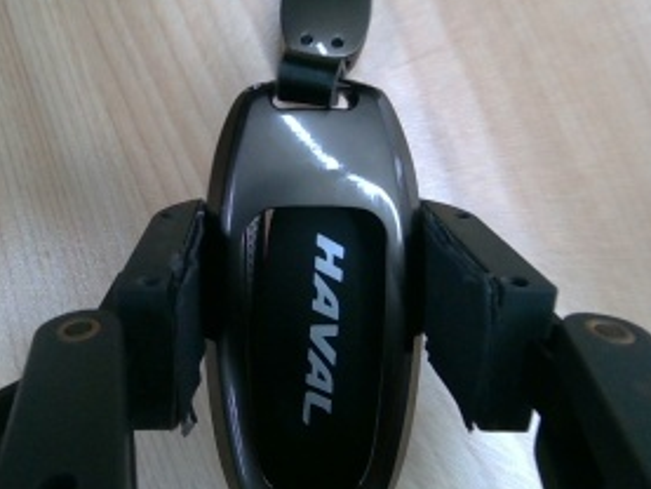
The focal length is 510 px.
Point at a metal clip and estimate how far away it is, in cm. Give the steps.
Pixel: (325, 5)
Edge pixels: (283, 14), (368, 19)
Size in the image = √((368 − 283)² + (19 − 14)²) = 85 px
Physical size ≈ 1.9 cm
Distance = focal length × physical size ÷ size in the image = 510 × 1.9 ÷ 85 = 11.4 cm
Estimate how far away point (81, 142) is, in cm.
12.8
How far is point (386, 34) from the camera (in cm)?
12.6
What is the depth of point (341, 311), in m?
0.085
